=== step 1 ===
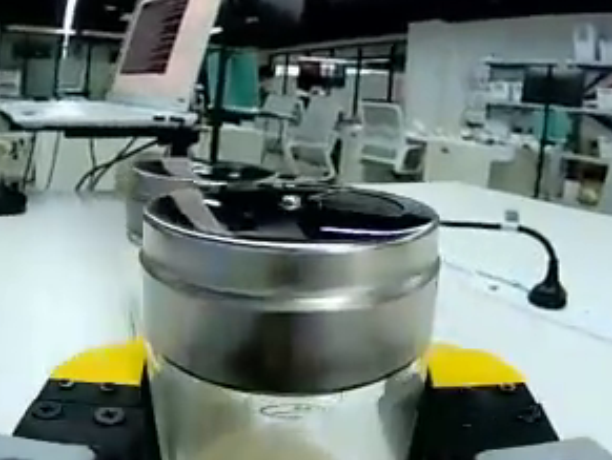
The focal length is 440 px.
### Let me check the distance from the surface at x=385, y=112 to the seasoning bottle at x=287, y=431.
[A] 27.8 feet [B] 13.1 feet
B

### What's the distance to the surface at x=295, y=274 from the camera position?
0.2 feet

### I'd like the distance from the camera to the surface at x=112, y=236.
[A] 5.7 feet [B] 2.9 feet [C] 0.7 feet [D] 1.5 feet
D

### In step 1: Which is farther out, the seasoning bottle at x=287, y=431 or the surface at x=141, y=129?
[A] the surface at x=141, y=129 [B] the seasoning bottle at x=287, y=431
A

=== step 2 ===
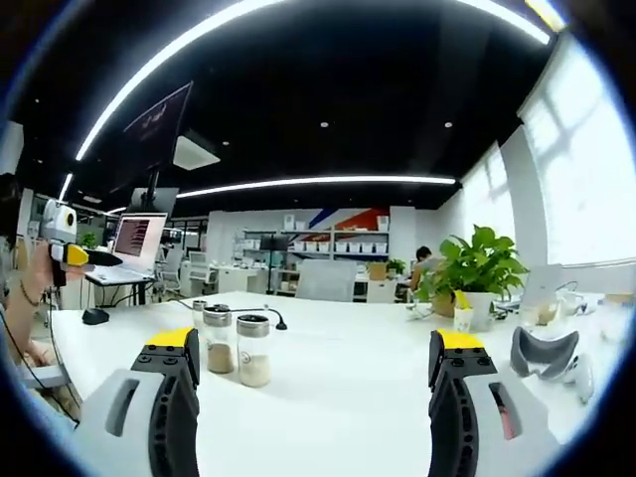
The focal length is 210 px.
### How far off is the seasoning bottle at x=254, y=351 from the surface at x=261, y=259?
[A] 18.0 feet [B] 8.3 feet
A

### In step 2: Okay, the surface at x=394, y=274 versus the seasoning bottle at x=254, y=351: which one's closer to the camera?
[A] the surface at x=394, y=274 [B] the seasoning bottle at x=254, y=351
B

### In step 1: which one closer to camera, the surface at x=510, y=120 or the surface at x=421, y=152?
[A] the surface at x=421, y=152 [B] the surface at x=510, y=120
A

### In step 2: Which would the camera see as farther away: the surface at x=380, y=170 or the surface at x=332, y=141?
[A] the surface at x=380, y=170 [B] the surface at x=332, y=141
A

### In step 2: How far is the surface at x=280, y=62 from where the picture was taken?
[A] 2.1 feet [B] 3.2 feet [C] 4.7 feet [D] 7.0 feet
C

